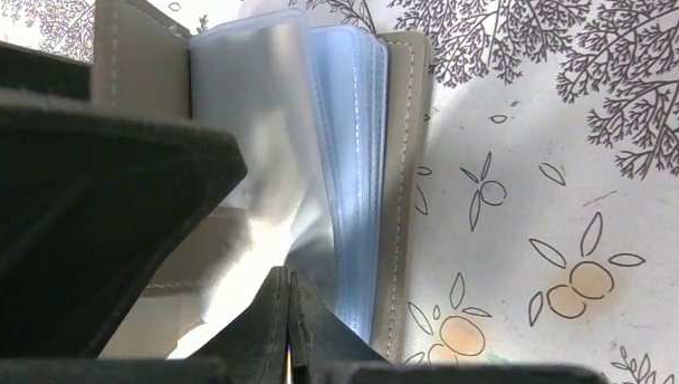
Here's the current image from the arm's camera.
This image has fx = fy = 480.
Can you measure the spot at pixel <303, 264> to the spot at pixel <2, 117>? (Unit: centimeters) Roughly is fine.
10 centimetres
Nearer to camera: the spot at pixel <461, 326>, or the spot at pixel <2, 117>?
The spot at pixel <2, 117>
Tell me if the spot at pixel <85, 304> is farther away than the spot at pixel <360, 178>. (Y/N)
N
What's the camera's distance to the spot at pixel <161, 104>? (Unit: centimeters) Roughly is fine.
12 centimetres
More than 8 centimetres between the camera and the spot at pixel <303, 264>? (Y/N)
Y
